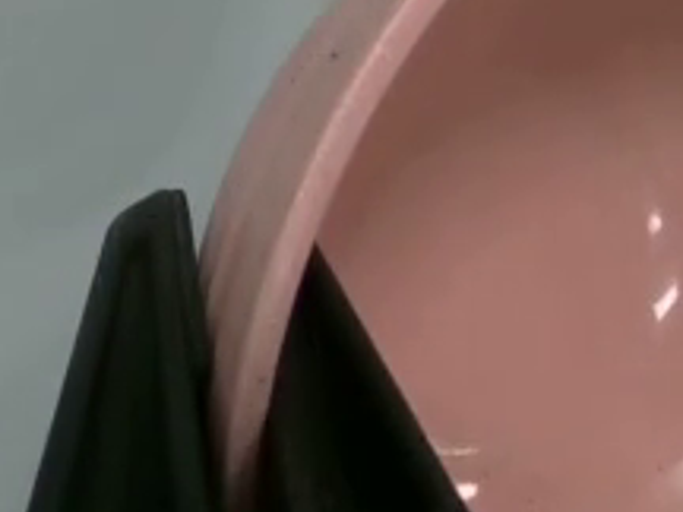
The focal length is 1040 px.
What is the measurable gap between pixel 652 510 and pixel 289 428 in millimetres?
103

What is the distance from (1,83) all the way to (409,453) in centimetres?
23.5

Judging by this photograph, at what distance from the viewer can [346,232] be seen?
139mm

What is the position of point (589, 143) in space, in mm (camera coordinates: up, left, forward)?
(16, -34, 157)

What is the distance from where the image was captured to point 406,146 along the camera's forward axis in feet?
0.461

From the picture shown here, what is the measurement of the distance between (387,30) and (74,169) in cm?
26.2

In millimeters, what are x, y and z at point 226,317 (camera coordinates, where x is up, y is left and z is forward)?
(-6, 11, 94)

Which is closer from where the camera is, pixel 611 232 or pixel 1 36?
pixel 611 232

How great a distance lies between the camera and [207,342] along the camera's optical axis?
0.097 meters

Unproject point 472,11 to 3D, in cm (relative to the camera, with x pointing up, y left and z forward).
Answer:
(3.0, -1.5, 13.2)

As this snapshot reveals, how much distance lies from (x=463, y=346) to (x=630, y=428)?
0.034 m

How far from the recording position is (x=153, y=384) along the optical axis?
9.2 centimetres

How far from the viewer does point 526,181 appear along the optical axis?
0.507ft

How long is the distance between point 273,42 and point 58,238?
107 millimetres

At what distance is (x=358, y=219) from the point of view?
14.0 cm

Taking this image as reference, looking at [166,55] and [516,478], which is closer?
[516,478]

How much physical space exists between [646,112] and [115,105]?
8.38 inches

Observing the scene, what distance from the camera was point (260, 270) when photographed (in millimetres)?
90

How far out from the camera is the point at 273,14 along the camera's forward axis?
37.4 centimetres

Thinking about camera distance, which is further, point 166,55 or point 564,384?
point 166,55

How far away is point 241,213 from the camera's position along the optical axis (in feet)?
0.329
